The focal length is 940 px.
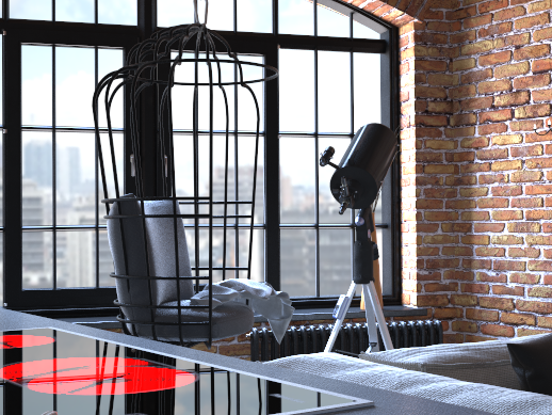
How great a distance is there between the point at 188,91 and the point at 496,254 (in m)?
38.5

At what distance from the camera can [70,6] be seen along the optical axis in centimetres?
4195

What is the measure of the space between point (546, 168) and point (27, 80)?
39.0 m

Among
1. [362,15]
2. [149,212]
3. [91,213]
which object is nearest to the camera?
[149,212]

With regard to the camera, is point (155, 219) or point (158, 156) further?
point (158, 156)

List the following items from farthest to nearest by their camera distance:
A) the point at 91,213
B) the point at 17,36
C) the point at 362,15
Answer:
1. the point at 91,213
2. the point at 362,15
3. the point at 17,36

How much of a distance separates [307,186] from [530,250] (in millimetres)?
38081

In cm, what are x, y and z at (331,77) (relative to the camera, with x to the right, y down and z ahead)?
(255, -592, 4296)

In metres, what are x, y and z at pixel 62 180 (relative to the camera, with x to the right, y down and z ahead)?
(-9.35, -1.17, 41.73)

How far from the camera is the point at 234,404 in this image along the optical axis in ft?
2.66

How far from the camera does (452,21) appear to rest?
19.1ft

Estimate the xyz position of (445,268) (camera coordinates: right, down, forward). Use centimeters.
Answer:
(95, 34, 528)

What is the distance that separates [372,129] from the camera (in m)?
4.42

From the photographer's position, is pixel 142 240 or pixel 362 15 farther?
pixel 362 15

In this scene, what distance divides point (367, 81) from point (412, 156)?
125 ft

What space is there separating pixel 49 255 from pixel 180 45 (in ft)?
130

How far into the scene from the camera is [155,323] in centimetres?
322

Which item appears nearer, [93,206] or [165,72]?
[165,72]

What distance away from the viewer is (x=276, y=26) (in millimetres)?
5301

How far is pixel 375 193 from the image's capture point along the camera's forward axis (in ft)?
13.6

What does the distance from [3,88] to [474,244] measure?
263cm

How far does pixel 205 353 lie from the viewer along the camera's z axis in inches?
45.4

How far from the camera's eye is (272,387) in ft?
2.92
